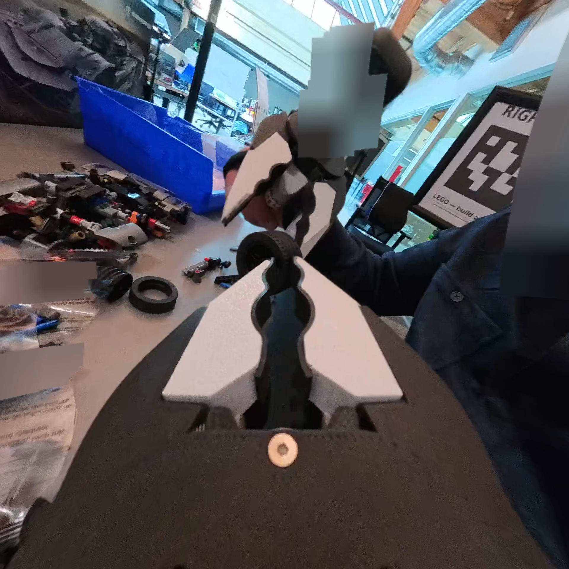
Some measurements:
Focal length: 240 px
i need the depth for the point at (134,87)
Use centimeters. 58.6 centimeters
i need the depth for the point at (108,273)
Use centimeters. 20.7 centimeters
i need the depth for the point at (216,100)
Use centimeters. 495.6 centimeters
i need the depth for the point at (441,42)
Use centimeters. 360.1 centimeters
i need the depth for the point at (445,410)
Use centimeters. 6.0 centimeters
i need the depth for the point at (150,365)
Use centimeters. 7.1 centimeters
